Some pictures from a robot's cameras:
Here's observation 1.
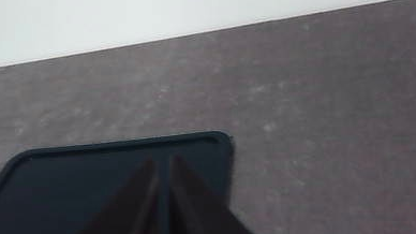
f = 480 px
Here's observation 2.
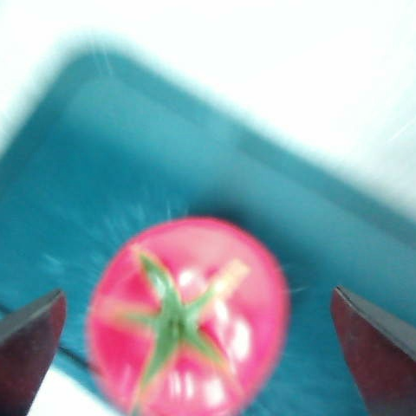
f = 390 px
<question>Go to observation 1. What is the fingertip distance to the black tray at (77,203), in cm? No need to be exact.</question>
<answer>38</answer>
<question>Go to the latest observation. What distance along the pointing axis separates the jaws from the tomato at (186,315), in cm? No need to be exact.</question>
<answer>1</answer>
